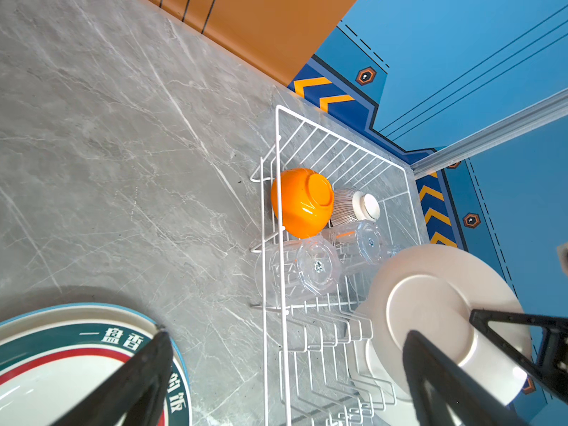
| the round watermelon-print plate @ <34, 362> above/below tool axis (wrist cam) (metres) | 0.100 down |
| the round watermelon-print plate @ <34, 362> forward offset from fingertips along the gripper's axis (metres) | 0.060 |
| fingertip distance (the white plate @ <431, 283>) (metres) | 0.271 |
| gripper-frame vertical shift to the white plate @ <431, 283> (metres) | 0.122 down |
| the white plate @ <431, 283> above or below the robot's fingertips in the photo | above |
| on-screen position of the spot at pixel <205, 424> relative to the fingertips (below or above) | below |
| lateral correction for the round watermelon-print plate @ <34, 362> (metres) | 0.202 left |
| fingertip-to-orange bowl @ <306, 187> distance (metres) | 0.280 |
